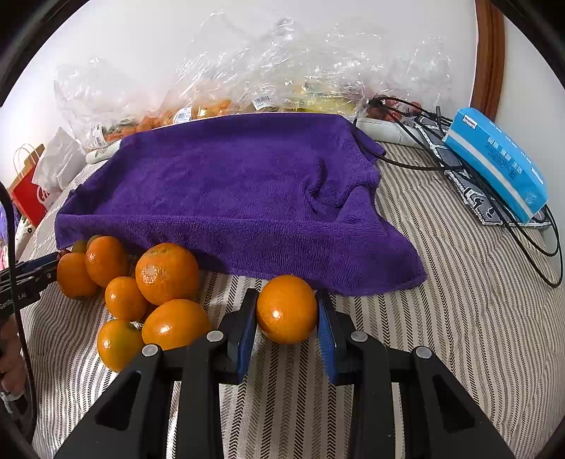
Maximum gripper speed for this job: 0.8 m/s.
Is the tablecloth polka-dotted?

No, the tablecloth is striped.

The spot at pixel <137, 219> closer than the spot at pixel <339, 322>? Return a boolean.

False

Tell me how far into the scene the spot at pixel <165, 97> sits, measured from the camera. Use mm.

Somewhere near 329mm.

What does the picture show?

A black gripper at an orange fruit on a striped tablecloth, with more orange fruits to the left, a purple cloth behind, and clear plastic bags and black cables in the background.

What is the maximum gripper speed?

The maximum gripper speed is 0.8 m/s.

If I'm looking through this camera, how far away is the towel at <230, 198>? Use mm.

Roughly 185mm from the viewpoint.

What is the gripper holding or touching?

An orange fruit, between its fingertips.

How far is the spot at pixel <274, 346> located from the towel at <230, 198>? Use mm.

roughly 129mm

